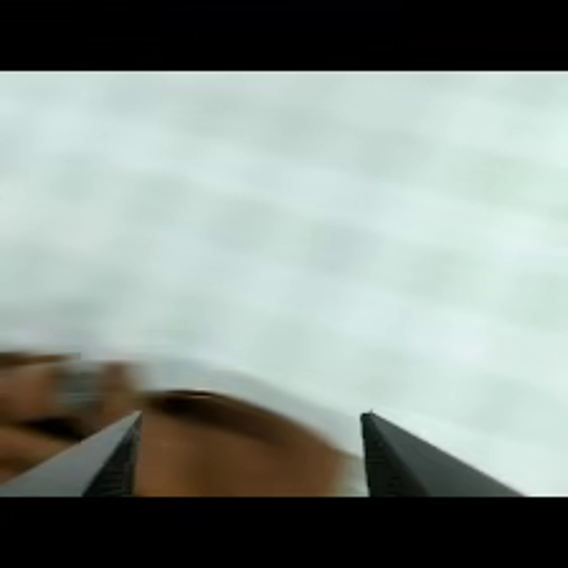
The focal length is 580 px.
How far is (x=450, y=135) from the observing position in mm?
415

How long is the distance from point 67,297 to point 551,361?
1.181 ft

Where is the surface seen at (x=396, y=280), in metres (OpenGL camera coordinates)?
(0.107, 0.025, -0.413)

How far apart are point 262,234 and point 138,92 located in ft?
0.558

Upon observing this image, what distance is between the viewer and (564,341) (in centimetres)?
38.2

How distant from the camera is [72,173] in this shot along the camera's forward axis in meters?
0.494

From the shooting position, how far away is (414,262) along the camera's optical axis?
41.1 centimetres

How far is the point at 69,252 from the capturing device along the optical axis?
480 mm

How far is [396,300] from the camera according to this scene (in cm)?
41.1

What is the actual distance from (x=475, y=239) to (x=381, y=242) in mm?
63

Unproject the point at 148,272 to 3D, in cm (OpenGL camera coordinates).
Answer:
(-7.8, 3.4, -45.9)

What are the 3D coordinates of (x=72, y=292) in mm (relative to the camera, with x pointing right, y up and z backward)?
(-142, 18, -472)

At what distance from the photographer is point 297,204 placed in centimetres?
43.8

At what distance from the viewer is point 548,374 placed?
38.2 centimetres

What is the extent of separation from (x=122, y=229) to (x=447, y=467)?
0.374m

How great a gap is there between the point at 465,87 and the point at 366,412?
24.2cm

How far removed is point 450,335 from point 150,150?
27.6cm

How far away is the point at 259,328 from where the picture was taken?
0.430 meters
